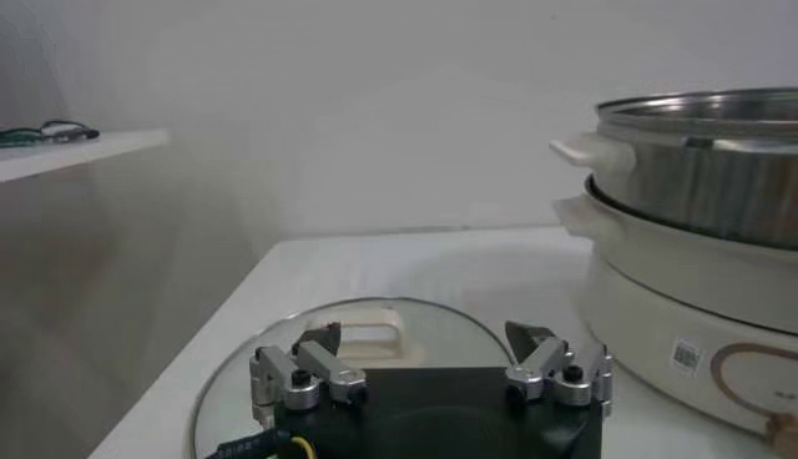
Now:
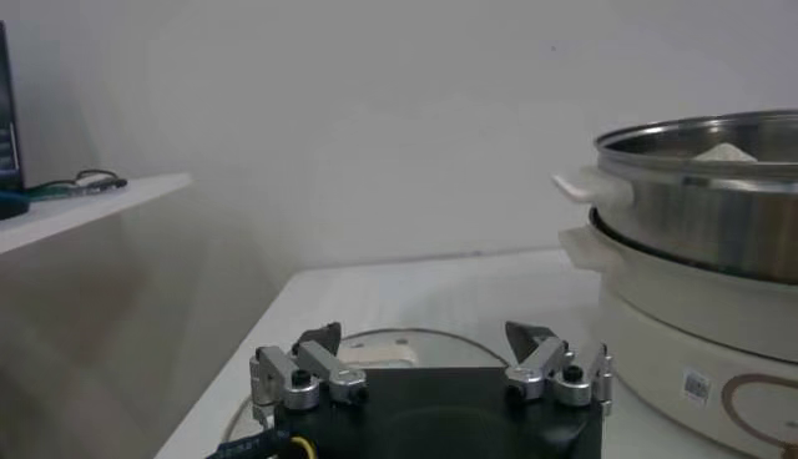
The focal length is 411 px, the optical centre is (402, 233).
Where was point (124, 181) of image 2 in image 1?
[95, 132]
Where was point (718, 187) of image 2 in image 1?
[723, 149]
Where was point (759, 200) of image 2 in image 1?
[765, 162]
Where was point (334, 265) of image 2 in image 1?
[318, 234]
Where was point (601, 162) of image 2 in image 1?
[601, 128]
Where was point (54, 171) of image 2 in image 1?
[18, 119]
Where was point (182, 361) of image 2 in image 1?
[158, 328]
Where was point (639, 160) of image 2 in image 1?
[642, 121]
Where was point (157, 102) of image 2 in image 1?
[134, 53]
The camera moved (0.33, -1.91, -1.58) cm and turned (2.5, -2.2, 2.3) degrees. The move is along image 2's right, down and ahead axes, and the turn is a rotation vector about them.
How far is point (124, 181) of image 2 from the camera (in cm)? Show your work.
Same point in image 1: (95, 132)
Lens distortion: small
Corrected for the turn = (95, 132) rotated by (-2.5, 2.2, -2.3) degrees = (118, 165)
Shift in y = 165 − 181 = -16 px
Pixels from centre = 165 − 233 = -68 px
Depth = (focal length × move down − pixels from centre × move ahead) ÷ shift = (411 × (-1.91) − (-68) × (-1.58)) ÷ (-16) = (-785.01 − 107.44) ÷ (-16) = -892.45 ÷ (-16) = 55.8 cm
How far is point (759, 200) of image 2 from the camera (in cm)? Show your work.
Same point in image 1: (765, 162)
Lens distortion: small
Corrected for the turn = (765, 162) rotated by (-2.5, 2.2, -2.3) degrees = (788, 163)
Shift in y = 163 − 200 = -37 px
Pixels from centre = 163 − 233 = -70 px
Depth = (focal length × move down − pixels from centre × move ahead) ÷ shift = (411 × (-1.91) − (-70) × (-1.58)) ÷ (-37) = (-785.01 − 110.6) ÷ (-37) = -895.61 ÷ (-37) = 24.2 cm
